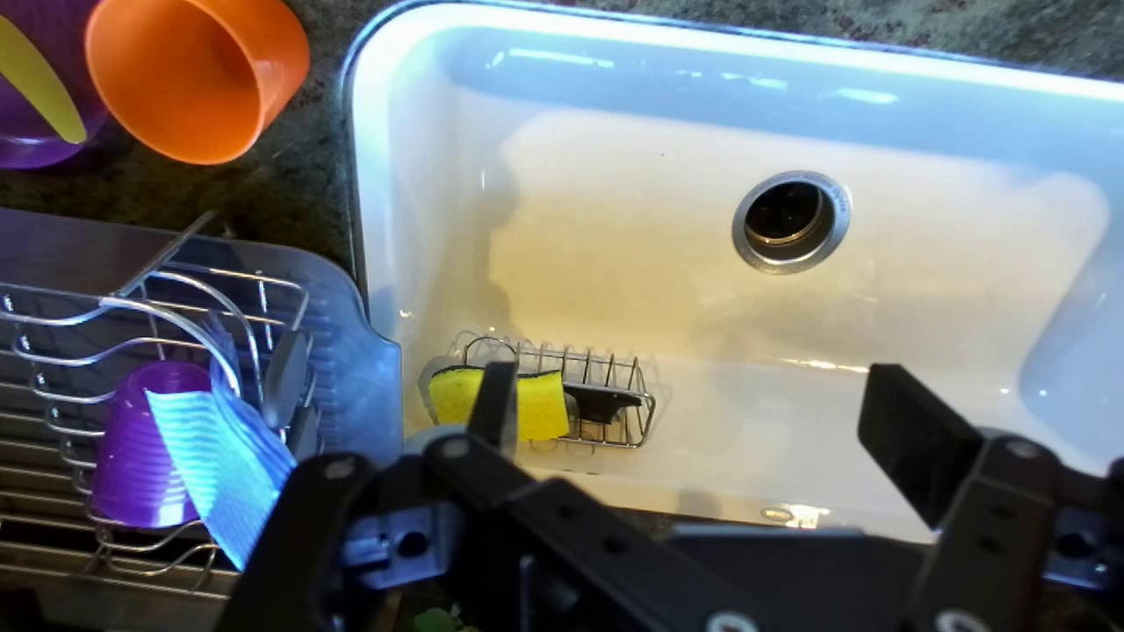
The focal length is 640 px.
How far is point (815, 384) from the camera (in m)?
0.734
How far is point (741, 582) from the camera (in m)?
0.086
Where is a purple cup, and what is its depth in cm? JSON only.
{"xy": [142, 499], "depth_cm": 39.1}
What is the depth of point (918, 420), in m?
0.134
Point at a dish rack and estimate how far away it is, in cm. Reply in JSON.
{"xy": [75, 339], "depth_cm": 43.7}
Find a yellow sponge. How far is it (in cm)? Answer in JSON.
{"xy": [454, 383], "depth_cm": 56.1}
